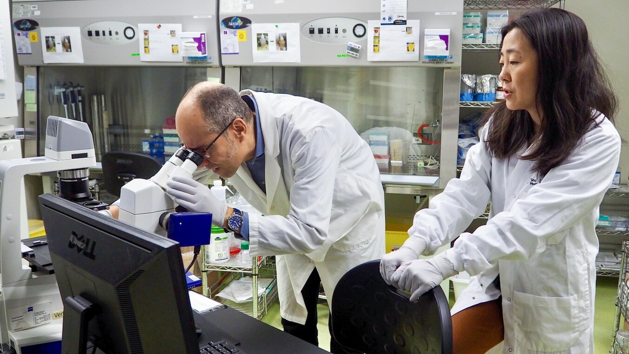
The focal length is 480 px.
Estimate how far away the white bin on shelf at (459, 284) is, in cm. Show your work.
Edge pixels: (455, 275), (455, 301)
Physical span ≈ 14.2 cm
Apparent span = 301 - 275 = 26 px
Distance = focal length · physical span / apparent span = 480 · 14.2 / 26 = 262.2 cm
